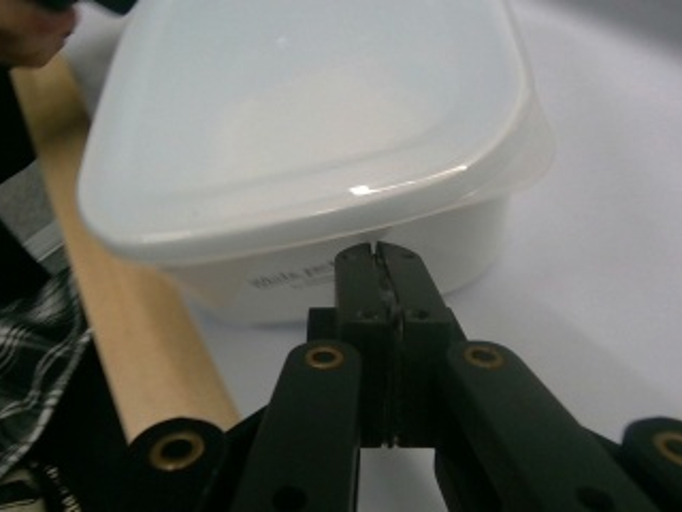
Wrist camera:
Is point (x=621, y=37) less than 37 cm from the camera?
Yes.
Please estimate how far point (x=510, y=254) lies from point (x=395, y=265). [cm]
6.6
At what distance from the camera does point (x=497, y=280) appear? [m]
0.145
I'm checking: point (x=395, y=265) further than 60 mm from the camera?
Yes.
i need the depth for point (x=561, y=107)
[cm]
17.0
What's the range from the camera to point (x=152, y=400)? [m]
0.170
